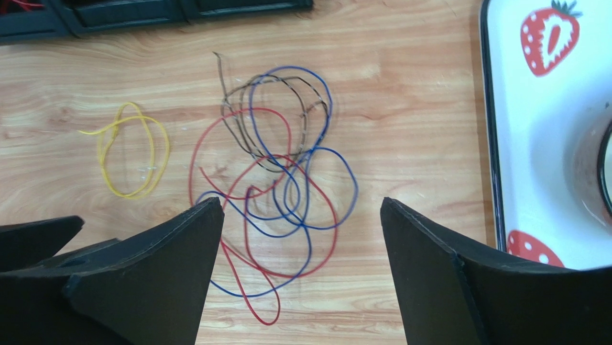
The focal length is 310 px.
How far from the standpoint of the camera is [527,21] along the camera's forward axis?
0.27 m

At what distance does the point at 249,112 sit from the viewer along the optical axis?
0.31m

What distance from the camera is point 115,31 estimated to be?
30.3 cm

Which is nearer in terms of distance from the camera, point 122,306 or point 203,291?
point 122,306

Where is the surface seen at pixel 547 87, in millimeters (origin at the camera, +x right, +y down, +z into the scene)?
(213, -73, 265)

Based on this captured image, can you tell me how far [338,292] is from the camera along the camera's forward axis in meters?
0.29

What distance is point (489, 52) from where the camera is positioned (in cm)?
26.4

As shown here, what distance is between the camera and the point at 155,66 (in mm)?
326

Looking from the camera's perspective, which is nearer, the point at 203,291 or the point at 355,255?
the point at 203,291

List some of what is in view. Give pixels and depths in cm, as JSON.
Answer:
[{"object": "white strawberry tray", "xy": [545, 108], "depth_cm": 26.4}]

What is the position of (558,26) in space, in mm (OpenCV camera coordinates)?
(224, -127, 266)

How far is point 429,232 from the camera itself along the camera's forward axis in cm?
9.8

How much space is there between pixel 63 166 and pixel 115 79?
11.2 cm

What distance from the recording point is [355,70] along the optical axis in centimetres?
29.5

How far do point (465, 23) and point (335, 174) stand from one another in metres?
0.18

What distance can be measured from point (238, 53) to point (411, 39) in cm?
17.0

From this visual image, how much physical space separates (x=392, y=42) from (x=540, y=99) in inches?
5.43

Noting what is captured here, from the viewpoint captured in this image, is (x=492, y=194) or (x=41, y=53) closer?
(x=492, y=194)
